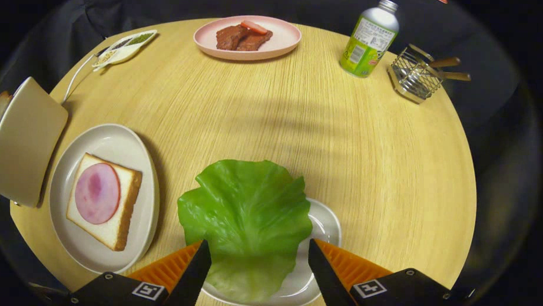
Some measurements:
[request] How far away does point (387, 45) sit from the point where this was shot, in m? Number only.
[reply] 0.220
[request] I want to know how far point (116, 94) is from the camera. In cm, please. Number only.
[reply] 25.0
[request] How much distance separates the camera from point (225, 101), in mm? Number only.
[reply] 255
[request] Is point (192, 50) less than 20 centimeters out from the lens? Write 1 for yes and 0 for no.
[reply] 0
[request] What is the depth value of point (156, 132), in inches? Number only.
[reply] 8.8
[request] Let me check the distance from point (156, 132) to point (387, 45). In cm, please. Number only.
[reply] 37.8
